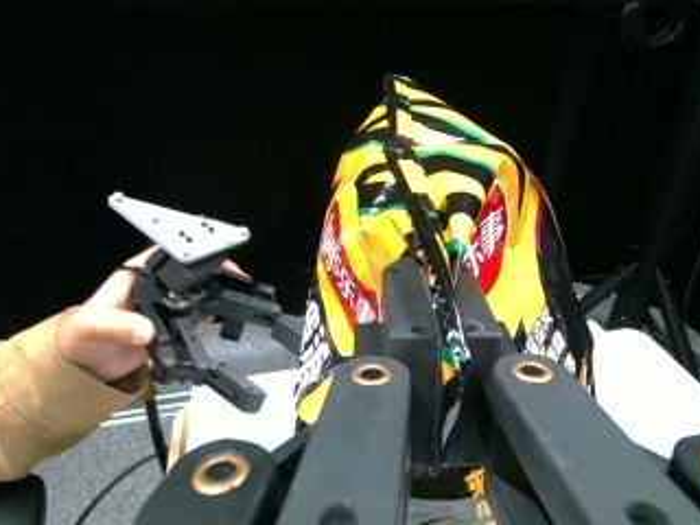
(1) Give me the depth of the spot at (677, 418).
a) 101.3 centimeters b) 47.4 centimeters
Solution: b)
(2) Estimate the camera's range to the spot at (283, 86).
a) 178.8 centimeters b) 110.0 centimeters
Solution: b)
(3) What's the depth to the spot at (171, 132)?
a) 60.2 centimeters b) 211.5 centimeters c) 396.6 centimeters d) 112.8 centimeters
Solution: d)
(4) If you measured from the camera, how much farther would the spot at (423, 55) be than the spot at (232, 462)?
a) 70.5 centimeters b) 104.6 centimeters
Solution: b)
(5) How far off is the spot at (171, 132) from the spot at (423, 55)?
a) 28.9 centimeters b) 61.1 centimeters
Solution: b)
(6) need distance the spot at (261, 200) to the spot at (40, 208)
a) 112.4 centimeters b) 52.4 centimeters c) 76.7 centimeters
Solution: b)
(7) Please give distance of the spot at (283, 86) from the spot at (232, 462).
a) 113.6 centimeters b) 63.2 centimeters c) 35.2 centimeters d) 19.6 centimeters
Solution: a)
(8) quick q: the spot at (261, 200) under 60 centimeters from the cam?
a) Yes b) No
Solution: b)
